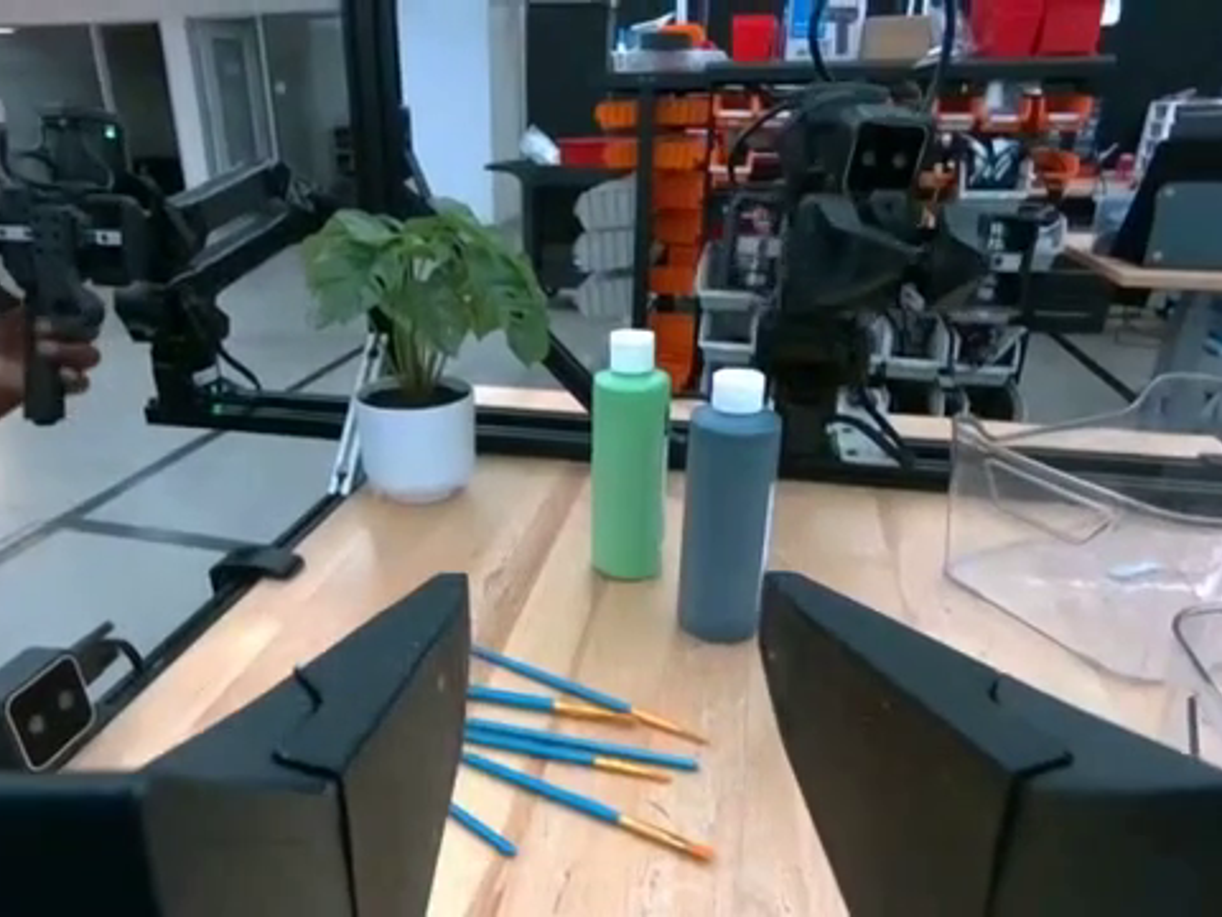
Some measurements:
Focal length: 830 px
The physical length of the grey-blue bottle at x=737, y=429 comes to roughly 16 centimeters.
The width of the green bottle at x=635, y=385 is 5 centimeters.
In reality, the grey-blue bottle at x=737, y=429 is 5 centimeters wide.
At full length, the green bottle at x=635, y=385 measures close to 17 centimeters.
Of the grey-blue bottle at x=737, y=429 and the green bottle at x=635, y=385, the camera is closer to the grey-blue bottle.
